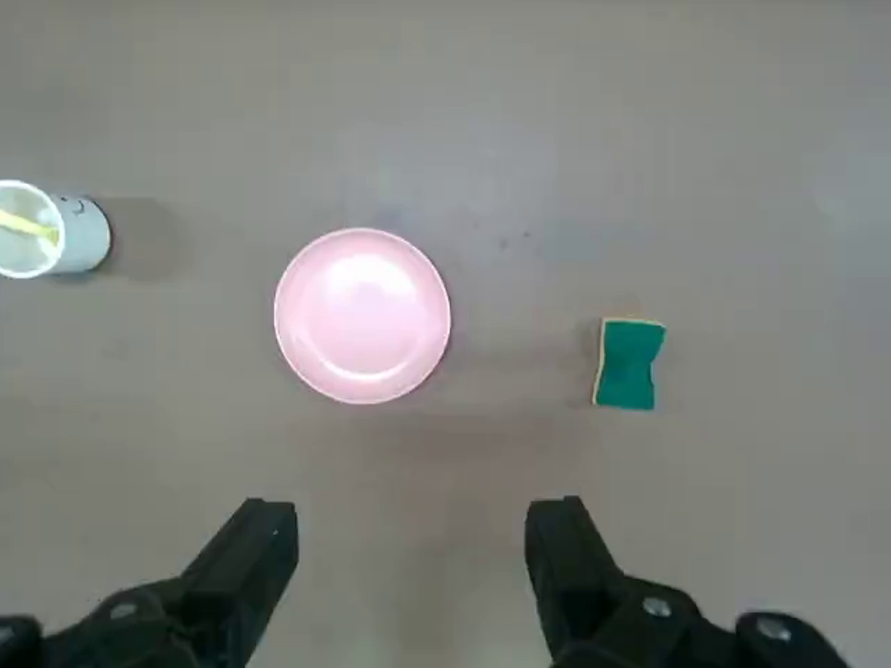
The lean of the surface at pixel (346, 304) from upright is 89 degrees.
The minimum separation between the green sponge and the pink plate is 17 cm.
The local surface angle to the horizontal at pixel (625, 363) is 2 degrees.
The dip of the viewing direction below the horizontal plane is 83 degrees.
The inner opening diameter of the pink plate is 19 cm.
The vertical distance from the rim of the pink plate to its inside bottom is 2 cm.
